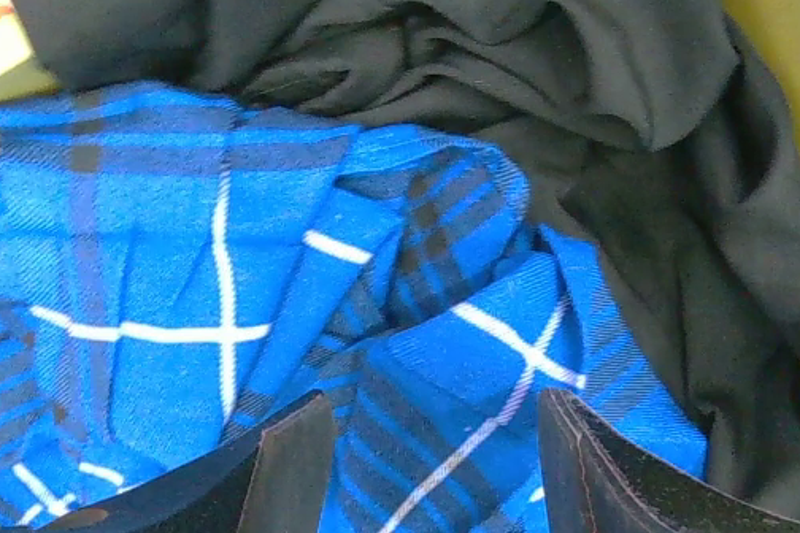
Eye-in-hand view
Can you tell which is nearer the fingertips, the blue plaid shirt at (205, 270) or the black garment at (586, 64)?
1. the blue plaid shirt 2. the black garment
1

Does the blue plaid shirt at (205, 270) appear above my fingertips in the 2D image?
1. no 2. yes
2

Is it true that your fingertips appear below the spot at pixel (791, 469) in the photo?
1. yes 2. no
2

